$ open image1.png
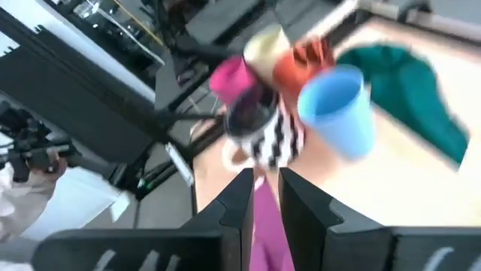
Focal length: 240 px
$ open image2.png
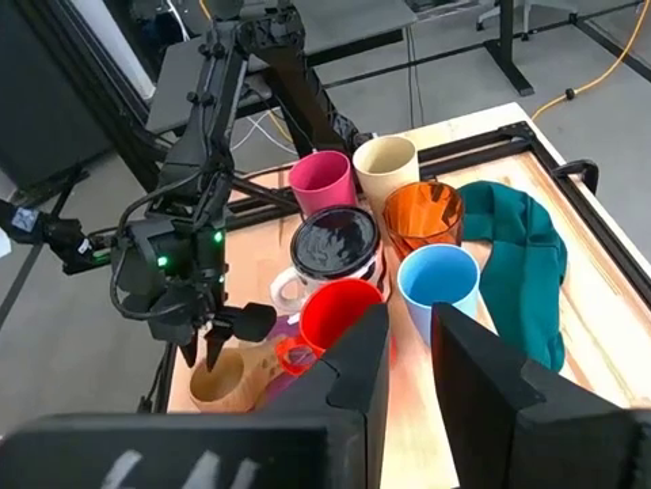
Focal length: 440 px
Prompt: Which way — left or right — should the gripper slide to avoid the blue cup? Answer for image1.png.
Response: Left

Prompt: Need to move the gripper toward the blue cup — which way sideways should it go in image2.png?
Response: Right

